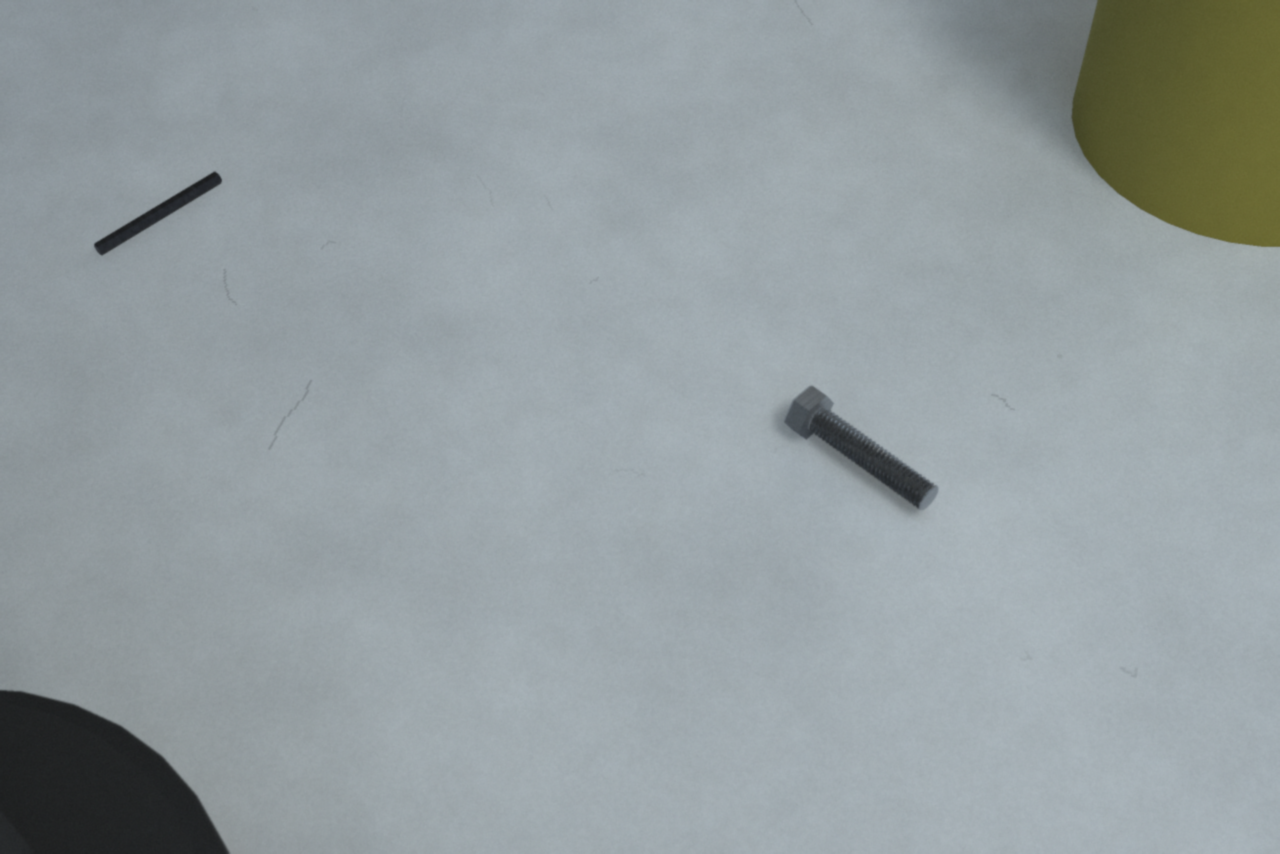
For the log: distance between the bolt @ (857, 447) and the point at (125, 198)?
18.4cm
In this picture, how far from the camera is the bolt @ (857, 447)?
30.3cm
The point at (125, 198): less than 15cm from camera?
no
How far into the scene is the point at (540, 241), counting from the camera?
35.0cm
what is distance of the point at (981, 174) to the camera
36.1cm
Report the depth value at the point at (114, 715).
27.7cm
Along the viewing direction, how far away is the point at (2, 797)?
22.9cm
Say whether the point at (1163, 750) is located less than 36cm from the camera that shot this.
yes
